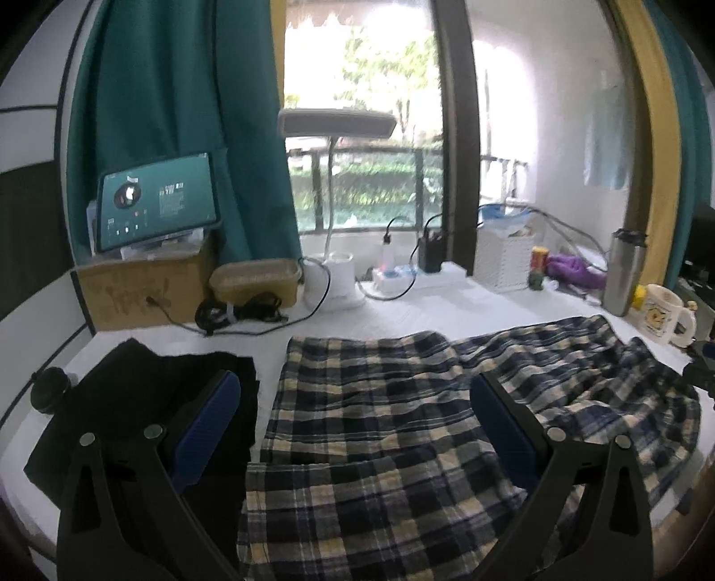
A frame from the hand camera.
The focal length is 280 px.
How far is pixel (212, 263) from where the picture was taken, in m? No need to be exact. 0.46 metres
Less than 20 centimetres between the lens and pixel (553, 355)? Nope
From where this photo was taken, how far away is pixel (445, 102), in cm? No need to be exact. 50 centimetres
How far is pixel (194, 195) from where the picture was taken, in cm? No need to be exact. 39 centimetres
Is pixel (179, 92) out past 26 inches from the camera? Nope
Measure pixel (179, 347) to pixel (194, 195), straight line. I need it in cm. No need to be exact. 26 centimetres
